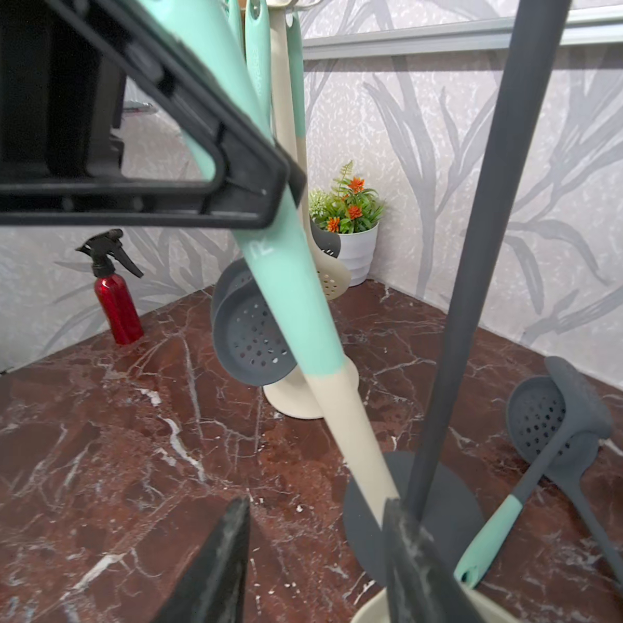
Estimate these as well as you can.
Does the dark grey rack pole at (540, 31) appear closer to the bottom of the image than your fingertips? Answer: No.
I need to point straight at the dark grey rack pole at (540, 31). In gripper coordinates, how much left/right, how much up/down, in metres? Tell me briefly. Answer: You'd move 0.091m to the right and 0.120m up.
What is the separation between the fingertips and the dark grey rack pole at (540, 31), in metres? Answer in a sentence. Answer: Measured at the fingertips, my distance to the dark grey rack pole at (540, 31) is 0.188m.
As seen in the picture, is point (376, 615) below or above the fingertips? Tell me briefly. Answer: Point (376, 615) appears below the fingertips in the picture.
